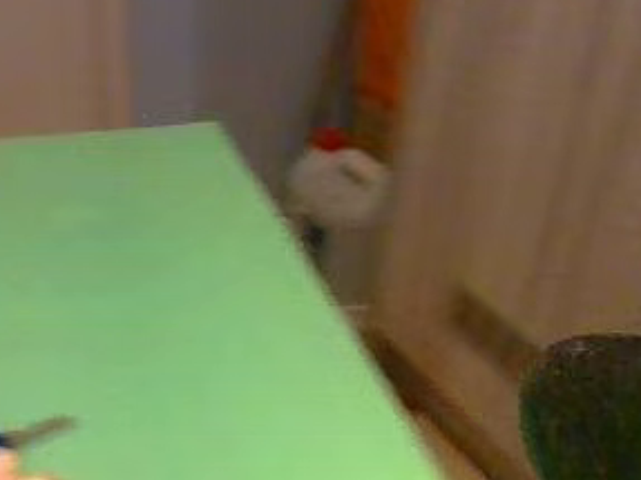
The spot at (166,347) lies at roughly 16.2 in from the camera.
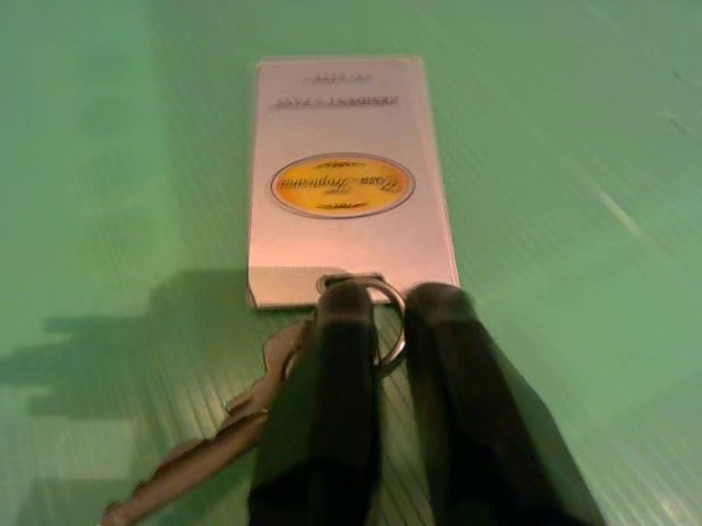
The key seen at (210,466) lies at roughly 3.4 in from the camera.
